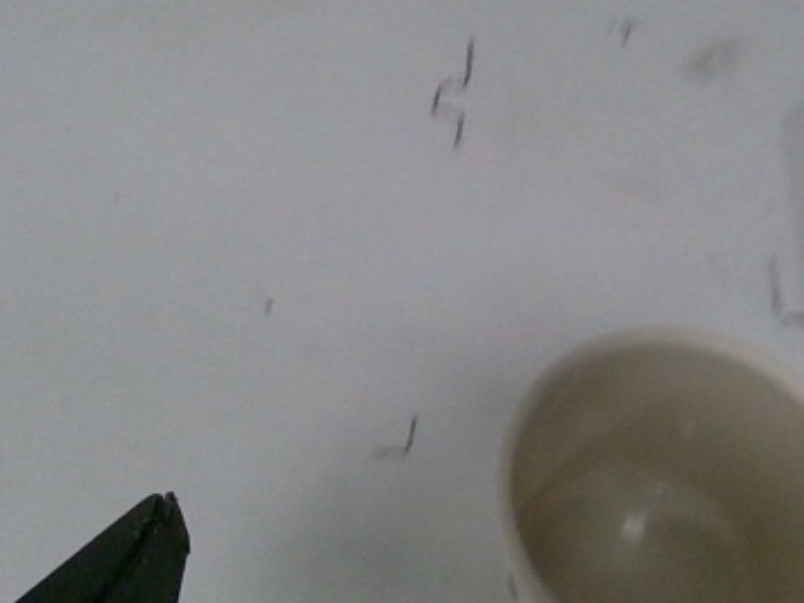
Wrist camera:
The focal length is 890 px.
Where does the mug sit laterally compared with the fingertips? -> right 69 millimeters
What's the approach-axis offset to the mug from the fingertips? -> 139 millimeters
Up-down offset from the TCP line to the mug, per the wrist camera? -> down 129 millimeters
